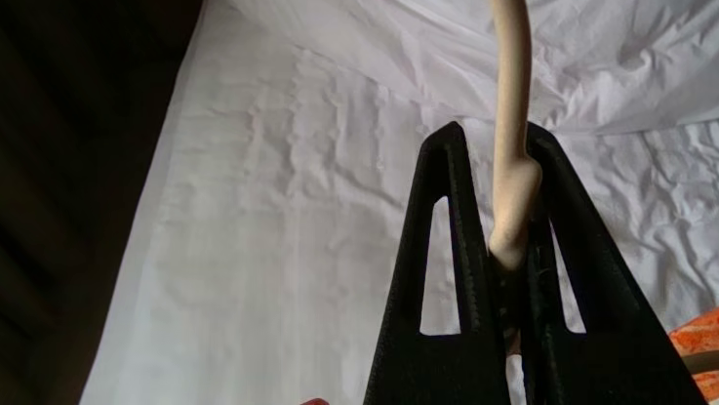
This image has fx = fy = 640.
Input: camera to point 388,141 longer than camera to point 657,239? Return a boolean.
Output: True
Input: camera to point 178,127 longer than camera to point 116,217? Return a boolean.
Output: False
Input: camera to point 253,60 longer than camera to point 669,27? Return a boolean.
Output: True
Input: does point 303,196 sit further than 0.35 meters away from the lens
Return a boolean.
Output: True
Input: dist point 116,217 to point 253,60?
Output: 0.837 meters
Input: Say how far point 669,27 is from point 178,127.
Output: 0.737 meters
